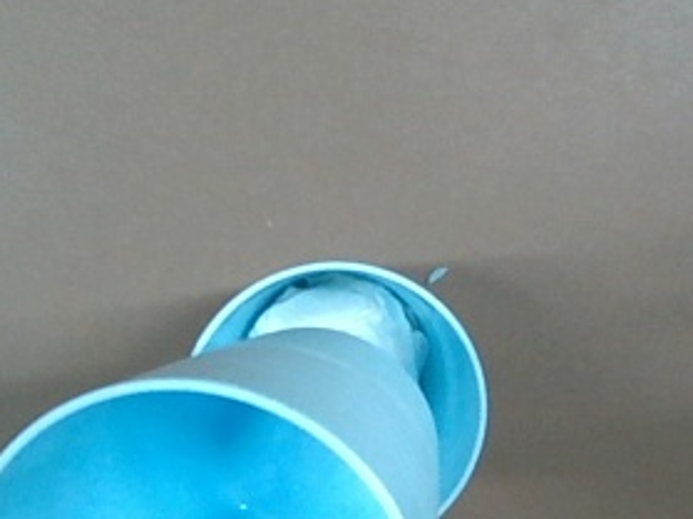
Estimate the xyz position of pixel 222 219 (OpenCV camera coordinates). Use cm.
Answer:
(-3.9, -1.3, 32.0)

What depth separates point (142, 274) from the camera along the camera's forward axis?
0.322 meters

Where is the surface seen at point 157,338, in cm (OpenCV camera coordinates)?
(-6.0, 2.6, 32.3)

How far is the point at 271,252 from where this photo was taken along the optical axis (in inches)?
12.64

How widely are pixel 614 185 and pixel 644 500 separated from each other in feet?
0.368

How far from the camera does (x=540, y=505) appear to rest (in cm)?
32.9

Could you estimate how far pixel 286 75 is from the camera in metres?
0.316

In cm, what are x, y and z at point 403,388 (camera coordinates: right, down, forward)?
(1.3, 2.8, 21.1)

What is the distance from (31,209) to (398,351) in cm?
12.6

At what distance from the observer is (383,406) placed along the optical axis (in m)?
0.184

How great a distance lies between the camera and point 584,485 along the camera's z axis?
329 millimetres

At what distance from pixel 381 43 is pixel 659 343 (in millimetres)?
140

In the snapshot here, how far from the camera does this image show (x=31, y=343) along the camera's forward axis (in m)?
0.323

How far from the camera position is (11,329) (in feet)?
1.060

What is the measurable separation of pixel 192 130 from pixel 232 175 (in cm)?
1.9

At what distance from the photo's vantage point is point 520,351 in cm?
32.4

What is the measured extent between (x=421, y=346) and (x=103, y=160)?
11.7 centimetres

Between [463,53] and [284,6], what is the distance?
5.9 centimetres
